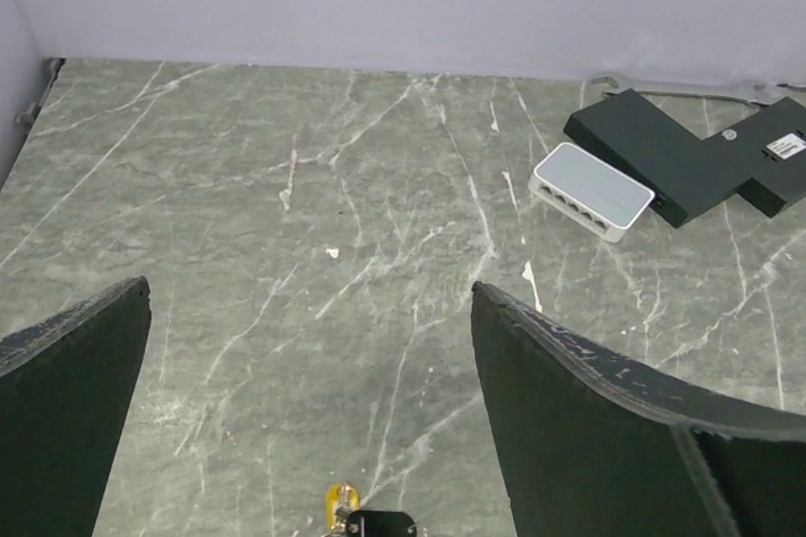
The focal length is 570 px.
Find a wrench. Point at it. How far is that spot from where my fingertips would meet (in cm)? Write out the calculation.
Where the fingertips would meet: pixel (309, 291), depth ≈ 14.9 cm
Wrench: pixel (759, 94), depth ≈ 68.6 cm
Forward = object depth - fingertip depth = 68.6 - 14.9 = 53.7 cm
Right of the fingertips ≈ 52.6 cm
Down from the fingertips ≈ -17.5 cm
Total distance = sqrt(forward^2 + right^2 + down^2) = sqrt(53.7^2 + 52.6^2 + (-17.5)^2) = 77.2 cm
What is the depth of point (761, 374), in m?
0.465
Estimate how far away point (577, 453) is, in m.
0.085
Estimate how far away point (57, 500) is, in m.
0.099
